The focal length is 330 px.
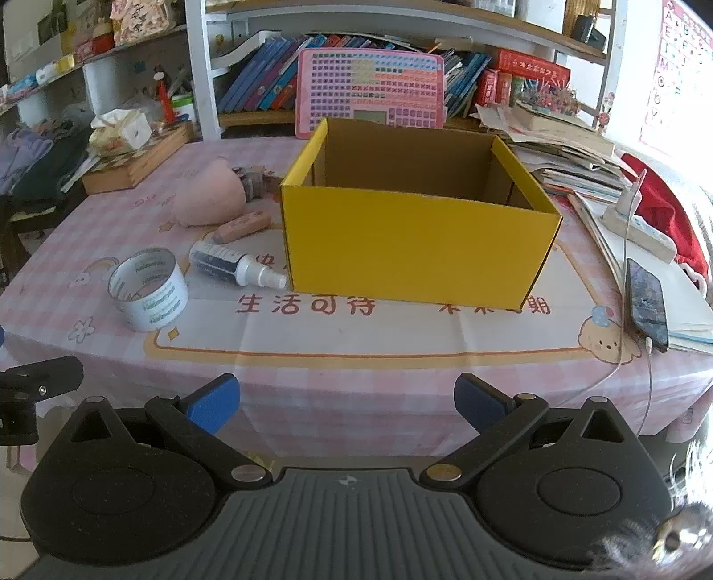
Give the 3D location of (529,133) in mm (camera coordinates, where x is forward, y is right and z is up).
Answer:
(500, 347, 308)

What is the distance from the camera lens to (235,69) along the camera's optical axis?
0.673 metres

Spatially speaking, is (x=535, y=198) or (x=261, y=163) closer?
(x=535, y=198)

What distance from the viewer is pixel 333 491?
5.2cm

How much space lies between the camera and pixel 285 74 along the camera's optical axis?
65.0 centimetres

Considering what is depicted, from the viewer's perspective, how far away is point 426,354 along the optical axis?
286mm

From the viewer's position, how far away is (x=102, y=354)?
0.272 m

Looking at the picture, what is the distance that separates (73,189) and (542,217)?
0.818 meters

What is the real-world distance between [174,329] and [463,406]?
0.280m

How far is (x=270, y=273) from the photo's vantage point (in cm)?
32.1

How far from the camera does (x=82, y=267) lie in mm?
367

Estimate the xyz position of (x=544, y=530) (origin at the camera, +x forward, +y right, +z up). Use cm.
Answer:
(3.6, 3.2, -3.7)

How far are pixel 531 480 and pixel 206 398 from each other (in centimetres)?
9.4

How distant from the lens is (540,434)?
7.4 cm

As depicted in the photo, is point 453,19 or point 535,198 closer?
point 535,198

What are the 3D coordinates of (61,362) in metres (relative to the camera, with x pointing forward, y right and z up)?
(0.129, -0.153, -0.035)

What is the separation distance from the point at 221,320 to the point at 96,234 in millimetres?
329

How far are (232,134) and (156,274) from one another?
0.532 m

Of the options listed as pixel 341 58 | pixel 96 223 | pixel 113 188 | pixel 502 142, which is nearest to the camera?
pixel 502 142

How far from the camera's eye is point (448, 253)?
28.3 cm

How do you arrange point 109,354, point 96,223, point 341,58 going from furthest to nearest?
point 341,58, point 96,223, point 109,354

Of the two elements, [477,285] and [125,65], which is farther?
[125,65]

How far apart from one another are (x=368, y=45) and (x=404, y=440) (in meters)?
0.761
